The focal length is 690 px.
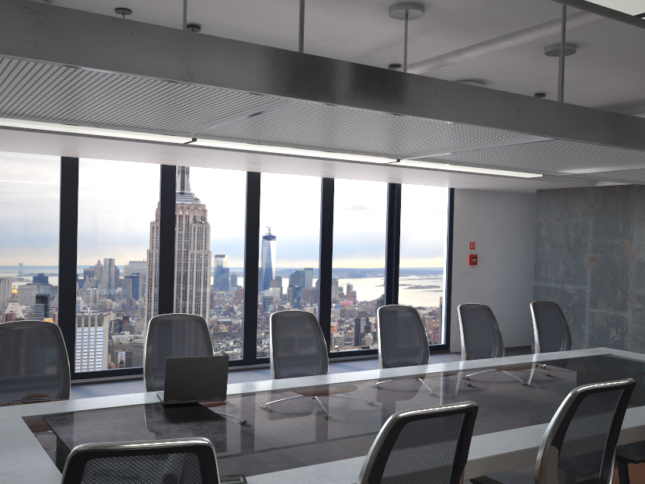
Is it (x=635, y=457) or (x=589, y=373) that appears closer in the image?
(x=635, y=457)

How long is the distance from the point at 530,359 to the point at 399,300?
4434 mm

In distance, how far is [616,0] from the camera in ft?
6.73

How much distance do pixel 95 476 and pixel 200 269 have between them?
22.0ft

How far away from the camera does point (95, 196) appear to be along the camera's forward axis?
310 inches

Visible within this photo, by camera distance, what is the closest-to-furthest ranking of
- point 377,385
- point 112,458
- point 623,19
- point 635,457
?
point 112,458, point 623,19, point 635,457, point 377,385

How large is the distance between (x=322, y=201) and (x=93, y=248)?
10.3 ft

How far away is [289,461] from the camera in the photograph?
3.01 m

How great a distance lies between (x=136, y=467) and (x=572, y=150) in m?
3.38

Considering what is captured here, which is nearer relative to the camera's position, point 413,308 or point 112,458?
point 112,458

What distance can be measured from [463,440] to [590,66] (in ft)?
15.8

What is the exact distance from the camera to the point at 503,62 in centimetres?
624

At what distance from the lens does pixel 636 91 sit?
23.9ft

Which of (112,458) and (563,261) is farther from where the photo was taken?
(563,261)

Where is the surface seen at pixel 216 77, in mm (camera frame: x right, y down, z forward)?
(-406, -630, 2638)

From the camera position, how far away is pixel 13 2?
2251 millimetres

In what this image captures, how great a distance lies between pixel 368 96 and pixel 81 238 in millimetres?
5631

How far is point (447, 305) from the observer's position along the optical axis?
10688 mm

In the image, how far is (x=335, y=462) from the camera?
2.99 metres

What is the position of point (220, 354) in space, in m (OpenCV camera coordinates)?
(-1.30, 1.43, 8.73)

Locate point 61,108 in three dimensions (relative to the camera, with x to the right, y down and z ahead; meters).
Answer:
(-1.24, -0.64, 3.28)

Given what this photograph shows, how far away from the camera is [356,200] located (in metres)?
9.82

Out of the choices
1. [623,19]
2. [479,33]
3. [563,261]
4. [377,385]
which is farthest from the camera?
[563,261]
